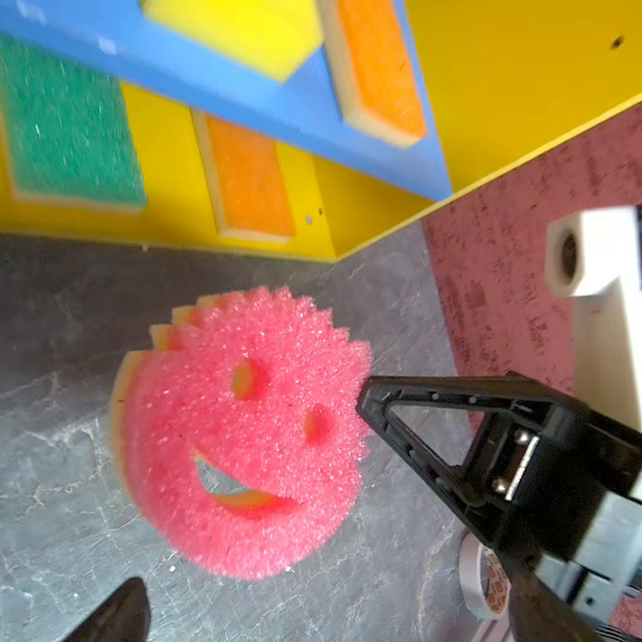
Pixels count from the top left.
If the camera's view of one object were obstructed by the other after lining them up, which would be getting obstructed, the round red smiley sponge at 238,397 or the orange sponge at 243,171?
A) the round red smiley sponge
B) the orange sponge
B)
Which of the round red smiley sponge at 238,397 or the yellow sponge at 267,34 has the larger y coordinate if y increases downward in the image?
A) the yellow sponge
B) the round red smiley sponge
B)
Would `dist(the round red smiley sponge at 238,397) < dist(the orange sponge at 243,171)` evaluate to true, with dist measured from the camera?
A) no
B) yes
B)
